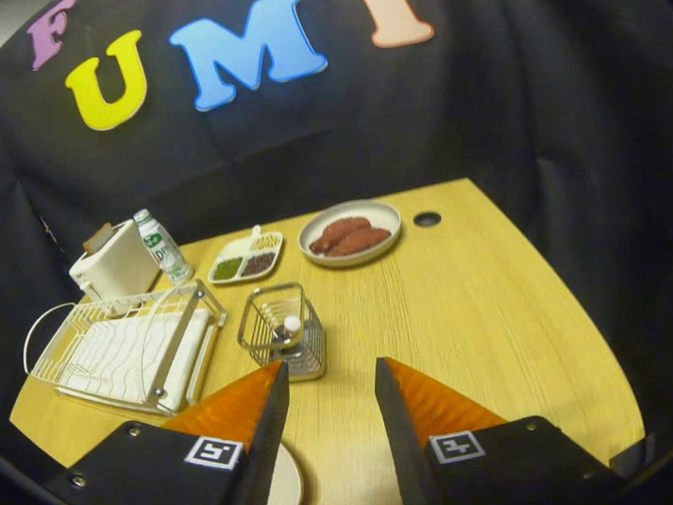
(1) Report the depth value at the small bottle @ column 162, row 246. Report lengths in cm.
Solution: Around 58.1 centimetres.
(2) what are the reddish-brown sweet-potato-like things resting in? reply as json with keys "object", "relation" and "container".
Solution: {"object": "reddish-brown sweet-potato-like things", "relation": "in", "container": "round pale bowl"}
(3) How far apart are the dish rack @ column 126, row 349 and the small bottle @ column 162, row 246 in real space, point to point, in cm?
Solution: ~25.8 centimetres
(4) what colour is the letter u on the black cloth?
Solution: the letter u is yellow.
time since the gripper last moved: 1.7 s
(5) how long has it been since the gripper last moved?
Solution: it's been 1.7 s since the gripper last moved.
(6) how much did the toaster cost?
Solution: i can't tell the toaster's price from a photo.
